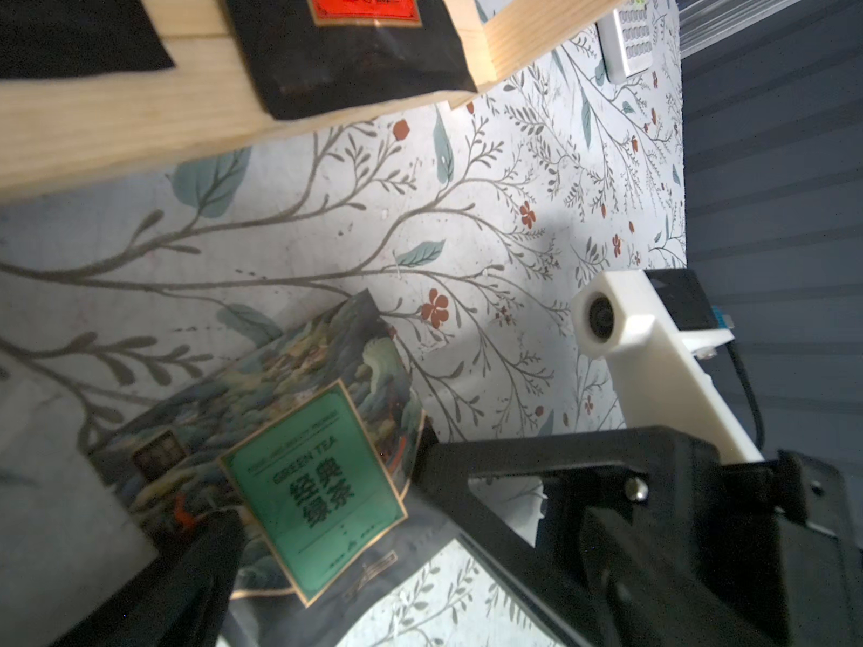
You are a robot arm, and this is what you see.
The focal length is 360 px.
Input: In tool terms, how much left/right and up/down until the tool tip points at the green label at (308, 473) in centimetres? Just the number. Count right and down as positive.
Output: (-3.0, -0.2)
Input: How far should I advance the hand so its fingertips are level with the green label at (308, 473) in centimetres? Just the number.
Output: 1.6
